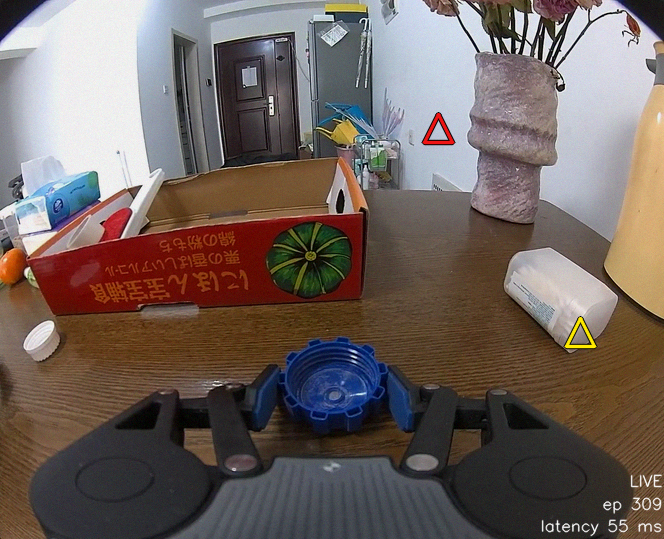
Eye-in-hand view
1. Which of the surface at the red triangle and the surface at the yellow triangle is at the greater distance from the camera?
The surface at the red triangle.
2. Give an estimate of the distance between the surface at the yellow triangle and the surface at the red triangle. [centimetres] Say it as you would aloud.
One hundred thirty centimetres.
